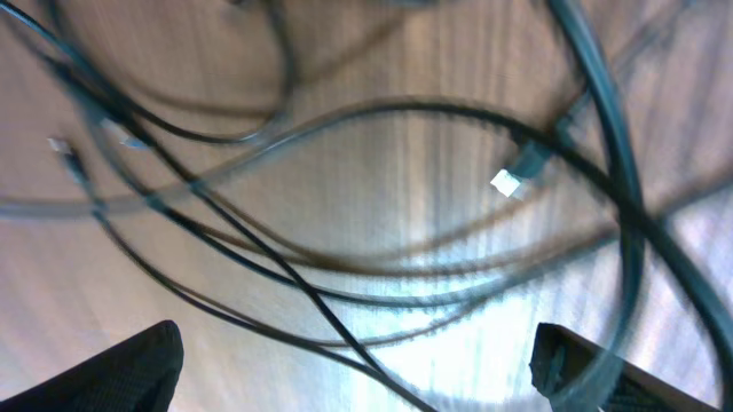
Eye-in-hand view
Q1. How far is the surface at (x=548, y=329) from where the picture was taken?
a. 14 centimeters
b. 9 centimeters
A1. b

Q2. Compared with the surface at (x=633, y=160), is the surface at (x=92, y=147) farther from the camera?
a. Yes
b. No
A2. a

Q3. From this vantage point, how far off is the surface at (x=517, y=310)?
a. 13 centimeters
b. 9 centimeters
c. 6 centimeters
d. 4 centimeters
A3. a

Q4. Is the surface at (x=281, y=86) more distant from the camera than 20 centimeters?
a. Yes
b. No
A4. b

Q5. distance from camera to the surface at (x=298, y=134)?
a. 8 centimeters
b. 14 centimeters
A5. b

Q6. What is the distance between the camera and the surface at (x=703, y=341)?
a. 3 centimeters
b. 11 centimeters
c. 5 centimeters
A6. b

